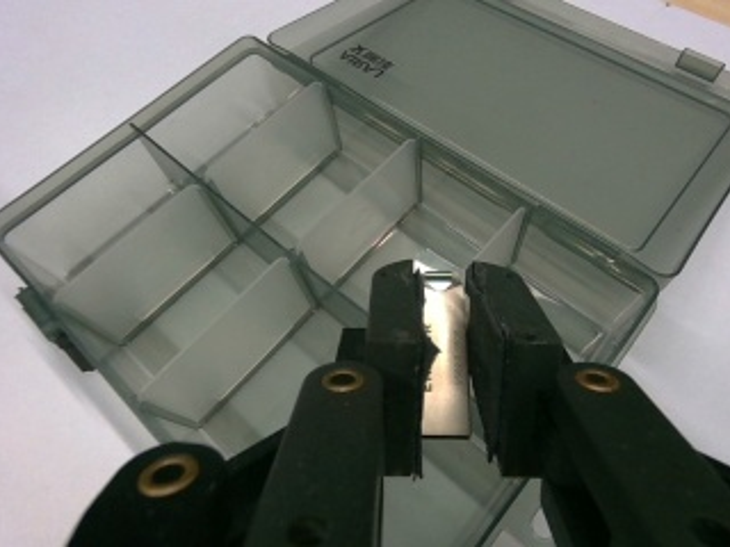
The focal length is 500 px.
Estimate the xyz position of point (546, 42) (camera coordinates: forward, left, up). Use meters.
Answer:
(0.248, -0.094, 0.119)

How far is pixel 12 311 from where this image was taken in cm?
21.7

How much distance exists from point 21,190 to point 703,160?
1.026 ft

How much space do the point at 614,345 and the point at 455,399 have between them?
0.272ft

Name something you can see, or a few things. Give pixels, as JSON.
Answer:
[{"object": "thin clear divider", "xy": [505, 242]}]

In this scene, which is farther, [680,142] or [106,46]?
[106,46]

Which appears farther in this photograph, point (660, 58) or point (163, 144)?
point (660, 58)

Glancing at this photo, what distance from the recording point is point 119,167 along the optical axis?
0.202 meters

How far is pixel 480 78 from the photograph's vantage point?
242mm

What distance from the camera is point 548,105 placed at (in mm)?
229

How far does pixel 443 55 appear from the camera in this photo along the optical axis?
0.824 ft

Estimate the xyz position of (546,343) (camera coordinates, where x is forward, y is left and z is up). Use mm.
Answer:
(68, -26, -10)

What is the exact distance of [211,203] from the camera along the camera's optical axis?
0.626ft

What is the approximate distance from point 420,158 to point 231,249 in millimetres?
89

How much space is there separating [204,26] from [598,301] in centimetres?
26.1

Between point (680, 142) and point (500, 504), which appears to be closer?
point (500, 504)

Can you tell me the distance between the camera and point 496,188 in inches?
6.68

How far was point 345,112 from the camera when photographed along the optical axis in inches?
8.26
